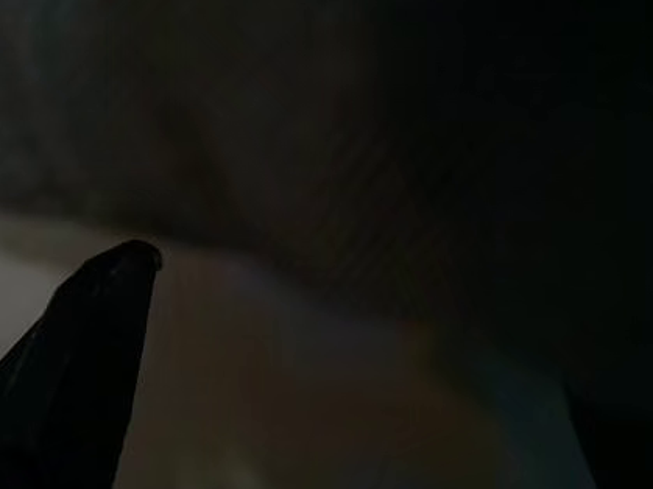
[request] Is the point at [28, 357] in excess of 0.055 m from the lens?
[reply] Yes.
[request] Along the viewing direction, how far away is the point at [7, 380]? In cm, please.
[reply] 7.3
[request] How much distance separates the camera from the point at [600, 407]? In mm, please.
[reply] 97
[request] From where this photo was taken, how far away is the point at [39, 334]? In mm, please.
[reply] 80
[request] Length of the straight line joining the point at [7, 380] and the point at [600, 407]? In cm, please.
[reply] 8.1
